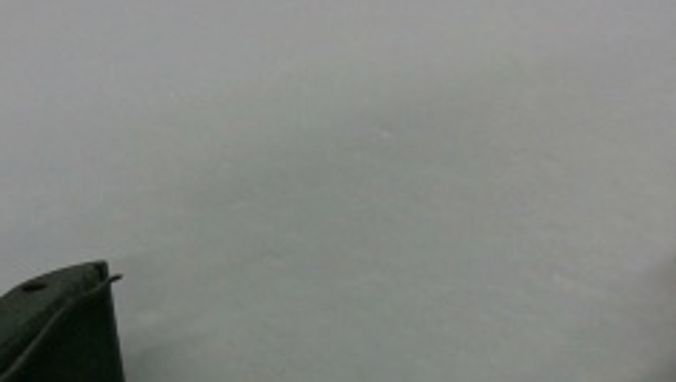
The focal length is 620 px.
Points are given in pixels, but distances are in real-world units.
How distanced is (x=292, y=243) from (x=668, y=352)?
6.5cm

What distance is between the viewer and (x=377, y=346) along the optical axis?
98 millimetres

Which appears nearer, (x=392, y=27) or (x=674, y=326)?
(x=674, y=326)

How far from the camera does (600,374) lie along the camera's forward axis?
0.094 meters

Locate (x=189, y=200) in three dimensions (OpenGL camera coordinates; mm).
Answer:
(-27, -2, -116)

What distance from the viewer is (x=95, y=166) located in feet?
0.397

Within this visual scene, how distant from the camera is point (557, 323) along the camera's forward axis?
0.099m

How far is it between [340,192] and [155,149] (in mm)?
37

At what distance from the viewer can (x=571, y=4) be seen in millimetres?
140

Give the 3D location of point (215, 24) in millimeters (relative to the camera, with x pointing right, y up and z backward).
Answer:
(-27, 36, -141)

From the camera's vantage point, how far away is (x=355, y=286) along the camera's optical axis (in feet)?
0.342

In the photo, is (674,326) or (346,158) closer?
(674,326)

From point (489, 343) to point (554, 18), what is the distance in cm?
7.8

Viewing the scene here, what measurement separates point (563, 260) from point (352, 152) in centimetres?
4.4

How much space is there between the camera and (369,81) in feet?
0.426

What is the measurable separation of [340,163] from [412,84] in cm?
2.4

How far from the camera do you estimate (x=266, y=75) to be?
0.432 ft

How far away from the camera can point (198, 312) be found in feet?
0.338

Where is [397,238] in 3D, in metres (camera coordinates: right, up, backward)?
(0.011, -0.008, -0.109)

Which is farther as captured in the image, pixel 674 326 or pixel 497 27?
pixel 497 27
